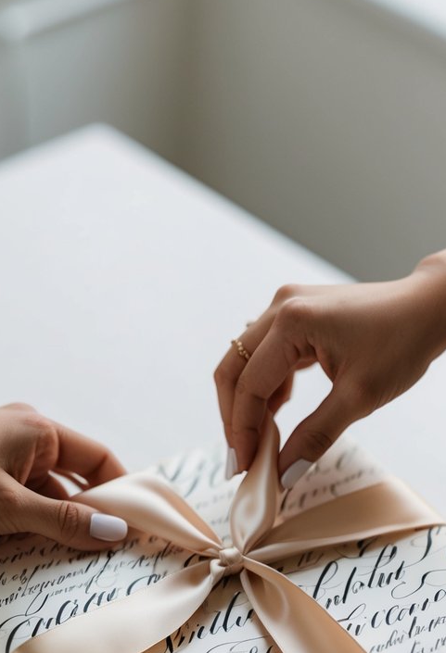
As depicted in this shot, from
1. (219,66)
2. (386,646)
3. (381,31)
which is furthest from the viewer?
(219,66)

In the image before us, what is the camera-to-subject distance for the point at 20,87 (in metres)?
1.97

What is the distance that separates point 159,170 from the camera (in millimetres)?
1321

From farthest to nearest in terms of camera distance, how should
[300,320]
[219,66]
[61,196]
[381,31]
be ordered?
[219,66], [381,31], [61,196], [300,320]

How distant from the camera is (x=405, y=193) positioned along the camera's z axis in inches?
75.1

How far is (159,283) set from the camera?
116 cm

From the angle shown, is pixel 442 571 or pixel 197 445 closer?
pixel 442 571

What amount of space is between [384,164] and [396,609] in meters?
1.29

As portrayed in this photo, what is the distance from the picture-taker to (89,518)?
0.75m

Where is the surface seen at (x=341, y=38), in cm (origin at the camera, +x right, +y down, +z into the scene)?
(19, -46, 188)

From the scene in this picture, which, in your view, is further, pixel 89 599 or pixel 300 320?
pixel 300 320

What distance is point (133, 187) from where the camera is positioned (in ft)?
4.23

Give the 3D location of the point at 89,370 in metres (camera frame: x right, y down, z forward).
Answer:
(-0.12, 0.04, 1.06)

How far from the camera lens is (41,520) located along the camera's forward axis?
0.74 m

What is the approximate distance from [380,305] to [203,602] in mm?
271

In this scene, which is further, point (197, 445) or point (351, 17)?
point (351, 17)

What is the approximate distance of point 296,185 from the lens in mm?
2109

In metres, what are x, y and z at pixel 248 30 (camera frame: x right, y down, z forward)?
(0.04, -0.51, 2.05)

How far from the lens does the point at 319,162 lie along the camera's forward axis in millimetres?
2035

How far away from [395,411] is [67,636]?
45 centimetres

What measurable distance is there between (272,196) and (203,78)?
10.2 inches

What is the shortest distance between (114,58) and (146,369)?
45.0 inches

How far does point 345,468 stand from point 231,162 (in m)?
1.47
